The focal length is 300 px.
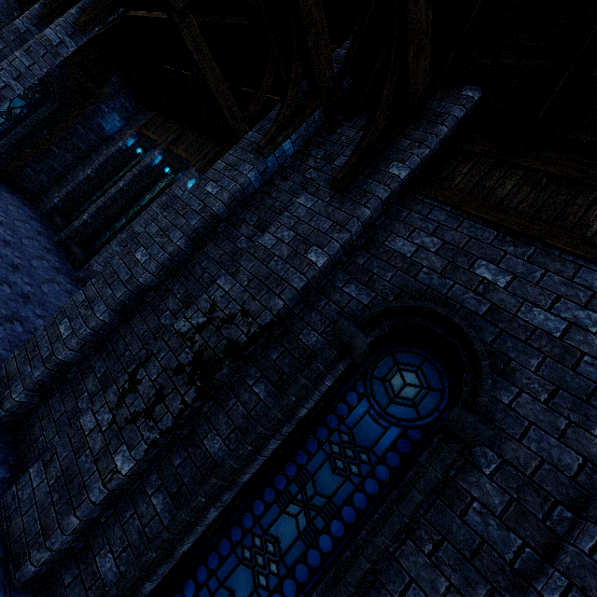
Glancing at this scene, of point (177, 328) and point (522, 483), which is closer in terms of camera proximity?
point (522, 483)

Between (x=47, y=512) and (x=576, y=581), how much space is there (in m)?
4.48

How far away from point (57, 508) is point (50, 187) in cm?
1666

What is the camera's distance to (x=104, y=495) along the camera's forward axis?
3008 mm

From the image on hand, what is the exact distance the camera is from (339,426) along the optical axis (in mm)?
3244

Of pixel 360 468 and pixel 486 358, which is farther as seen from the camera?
pixel 360 468

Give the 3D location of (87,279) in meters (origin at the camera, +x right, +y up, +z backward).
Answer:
(-7.37, 0.67, -10.41)

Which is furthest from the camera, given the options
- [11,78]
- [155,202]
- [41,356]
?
[155,202]

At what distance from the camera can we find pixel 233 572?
116 inches

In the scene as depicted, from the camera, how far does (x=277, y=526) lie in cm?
301

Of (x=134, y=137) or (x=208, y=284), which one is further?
(x=134, y=137)

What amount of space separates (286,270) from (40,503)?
3605 mm

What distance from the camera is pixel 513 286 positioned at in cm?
289

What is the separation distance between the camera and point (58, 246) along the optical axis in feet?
39.0

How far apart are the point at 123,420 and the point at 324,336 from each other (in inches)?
94.3

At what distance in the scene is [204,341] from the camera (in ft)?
11.2

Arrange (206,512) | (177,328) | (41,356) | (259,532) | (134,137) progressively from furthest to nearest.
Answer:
(134,137)
(41,356)
(177,328)
(259,532)
(206,512)

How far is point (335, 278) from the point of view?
141 inches

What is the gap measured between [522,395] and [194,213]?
14.9ft

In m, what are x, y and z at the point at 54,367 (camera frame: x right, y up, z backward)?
(-3.37, -0.96, -4.12)

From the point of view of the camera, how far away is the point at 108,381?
398 centimetres

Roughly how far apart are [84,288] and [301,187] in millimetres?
3662

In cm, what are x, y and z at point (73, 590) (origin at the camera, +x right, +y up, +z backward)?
(-221, -287, -293)
